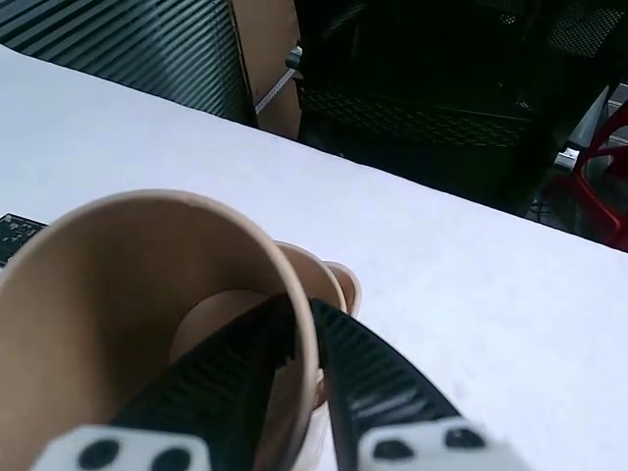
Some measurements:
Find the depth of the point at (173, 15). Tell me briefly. 989 millimeters.
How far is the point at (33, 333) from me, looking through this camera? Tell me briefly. Depth: 135 millimeters.
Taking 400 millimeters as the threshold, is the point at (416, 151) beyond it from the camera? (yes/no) yes
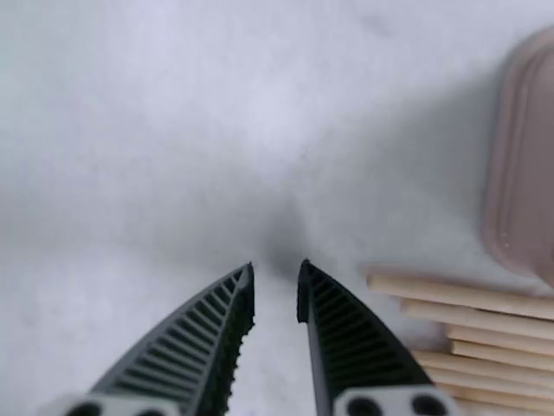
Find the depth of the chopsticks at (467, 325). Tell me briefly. 128 millimeters.
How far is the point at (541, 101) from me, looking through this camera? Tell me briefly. Depth: 111 millimeters.
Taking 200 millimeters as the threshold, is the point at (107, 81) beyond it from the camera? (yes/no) no
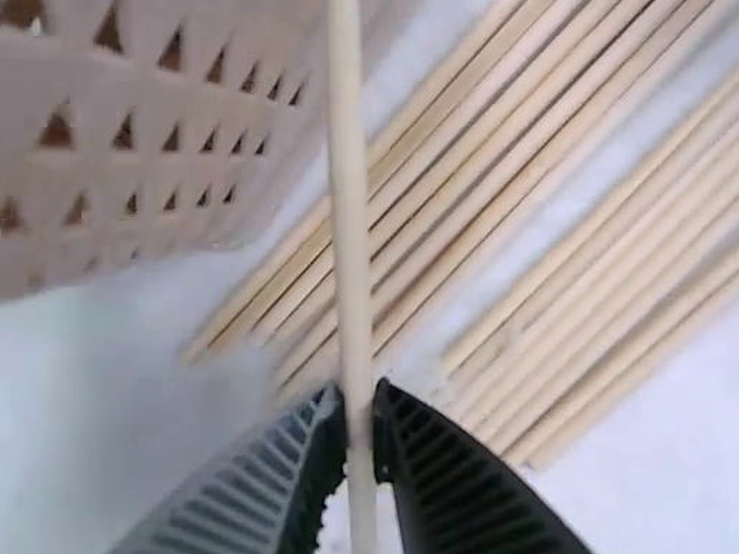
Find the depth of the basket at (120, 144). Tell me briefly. 109 millimeters.
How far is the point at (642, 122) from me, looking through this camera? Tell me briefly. Depth: 183 millimeters.
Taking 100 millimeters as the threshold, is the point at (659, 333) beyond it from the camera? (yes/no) yes
